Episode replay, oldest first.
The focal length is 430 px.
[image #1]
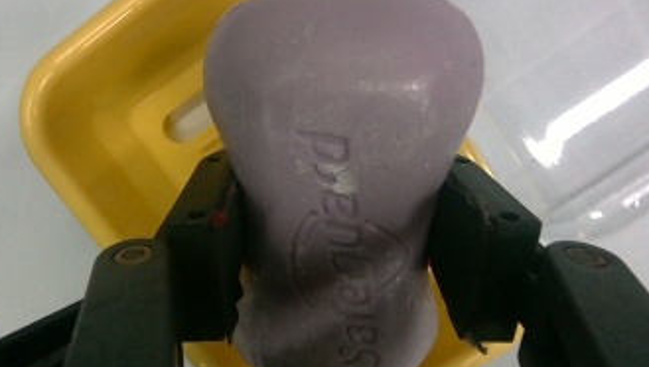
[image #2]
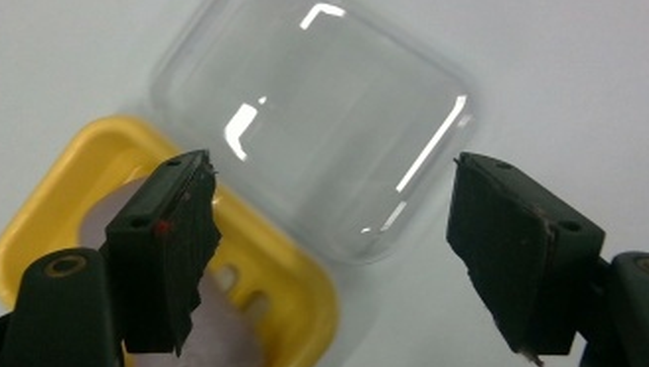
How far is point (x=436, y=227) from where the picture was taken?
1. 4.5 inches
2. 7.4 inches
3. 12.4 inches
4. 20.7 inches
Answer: 2
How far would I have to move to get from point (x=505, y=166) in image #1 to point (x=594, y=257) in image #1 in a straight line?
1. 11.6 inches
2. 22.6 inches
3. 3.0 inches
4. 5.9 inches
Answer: 3
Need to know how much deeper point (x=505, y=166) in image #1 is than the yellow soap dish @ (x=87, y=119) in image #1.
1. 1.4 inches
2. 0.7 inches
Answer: 1
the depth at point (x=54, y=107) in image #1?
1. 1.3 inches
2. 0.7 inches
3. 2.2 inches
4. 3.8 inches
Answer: 4
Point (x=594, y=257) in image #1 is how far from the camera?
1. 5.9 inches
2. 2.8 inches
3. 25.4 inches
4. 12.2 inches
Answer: 2
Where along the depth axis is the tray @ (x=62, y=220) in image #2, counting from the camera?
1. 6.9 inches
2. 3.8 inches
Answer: 1
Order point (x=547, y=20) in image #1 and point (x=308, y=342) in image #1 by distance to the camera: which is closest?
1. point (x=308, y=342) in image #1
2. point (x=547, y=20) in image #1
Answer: 1
